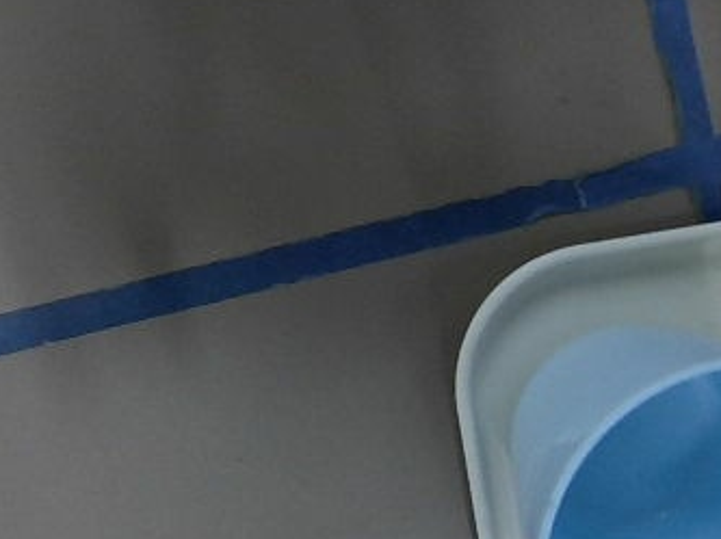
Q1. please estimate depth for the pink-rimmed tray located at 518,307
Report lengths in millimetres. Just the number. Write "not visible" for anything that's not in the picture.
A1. not visible

Q2. What distance is point 14,529 from the camera at in millimetres? Just the number.
A2. 252

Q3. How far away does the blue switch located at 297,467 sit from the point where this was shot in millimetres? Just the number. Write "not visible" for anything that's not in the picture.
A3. not visible

Q4. Find the cream tray. Give the pixel, then the depth in millimetres. Write "not visible" for anything that's not in the picture.
A4. 486,444, 250 millimetres

